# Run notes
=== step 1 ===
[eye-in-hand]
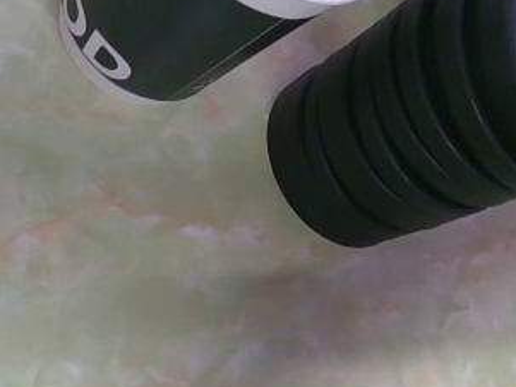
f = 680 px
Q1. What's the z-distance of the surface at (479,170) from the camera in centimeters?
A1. 23.7

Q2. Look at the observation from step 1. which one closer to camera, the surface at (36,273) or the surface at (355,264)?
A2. surface at (36,273)

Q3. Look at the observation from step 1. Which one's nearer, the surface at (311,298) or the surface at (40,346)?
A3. surface at (40,346)

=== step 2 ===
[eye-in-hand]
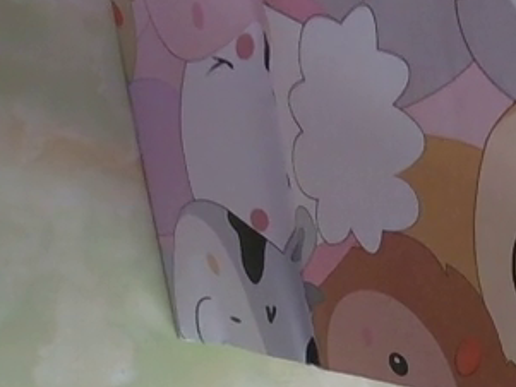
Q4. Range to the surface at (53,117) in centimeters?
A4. 18.2

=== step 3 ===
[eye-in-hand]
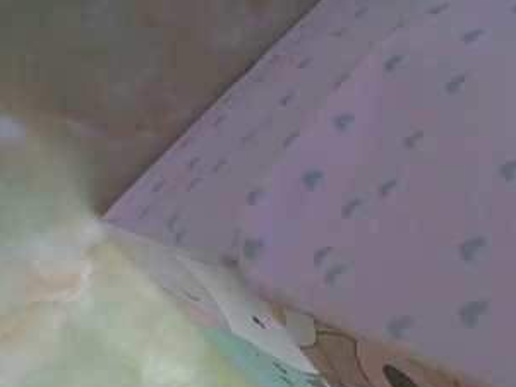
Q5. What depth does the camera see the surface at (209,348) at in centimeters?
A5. 17.7

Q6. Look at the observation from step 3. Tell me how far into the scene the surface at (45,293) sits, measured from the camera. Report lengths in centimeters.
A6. 15.2

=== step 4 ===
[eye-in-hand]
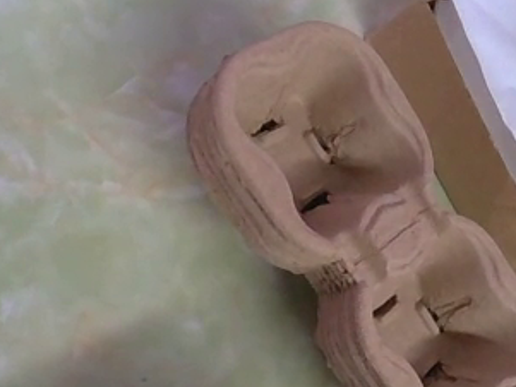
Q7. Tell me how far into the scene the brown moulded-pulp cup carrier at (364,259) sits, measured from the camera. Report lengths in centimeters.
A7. 30.5

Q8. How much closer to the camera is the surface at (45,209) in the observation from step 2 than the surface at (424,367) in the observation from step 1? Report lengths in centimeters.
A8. 14.6

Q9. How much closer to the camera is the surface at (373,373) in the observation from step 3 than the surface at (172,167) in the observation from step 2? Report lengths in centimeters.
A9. 9.6

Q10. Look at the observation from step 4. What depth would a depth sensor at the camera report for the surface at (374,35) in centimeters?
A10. 43.6

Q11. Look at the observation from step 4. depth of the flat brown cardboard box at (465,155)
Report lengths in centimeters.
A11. 40.9

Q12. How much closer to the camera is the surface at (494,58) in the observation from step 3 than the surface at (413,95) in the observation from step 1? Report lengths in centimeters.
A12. 13.3

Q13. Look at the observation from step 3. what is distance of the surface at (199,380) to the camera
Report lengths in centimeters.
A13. 17.7

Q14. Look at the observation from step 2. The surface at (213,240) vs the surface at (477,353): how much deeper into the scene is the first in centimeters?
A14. 5.8

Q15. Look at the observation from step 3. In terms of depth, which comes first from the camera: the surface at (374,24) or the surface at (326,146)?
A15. surface at (326,146)

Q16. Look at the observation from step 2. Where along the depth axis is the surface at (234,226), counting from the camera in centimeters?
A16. 17.0

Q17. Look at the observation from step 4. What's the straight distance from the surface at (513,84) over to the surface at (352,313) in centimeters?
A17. 18.6

